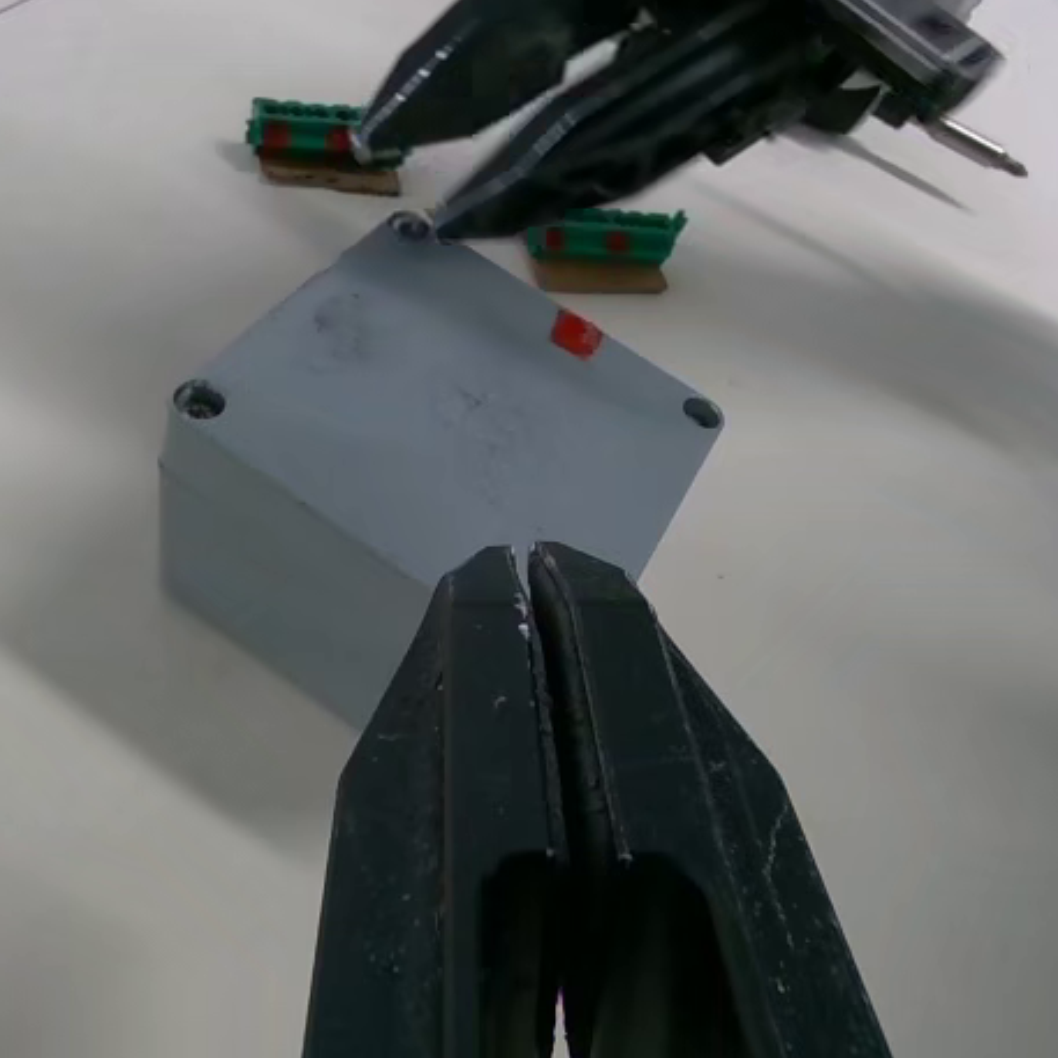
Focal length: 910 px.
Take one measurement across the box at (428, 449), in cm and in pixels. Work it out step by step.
Actual size ~ 8.0 cm
Opposite edges: (285, 675), (532, 287)
Size in pixels = sqrt((532 - 285)**2 + (675 - 287)**2) = 460 px
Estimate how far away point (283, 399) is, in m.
0.134
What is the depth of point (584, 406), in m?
0.151
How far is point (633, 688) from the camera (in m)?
0.067
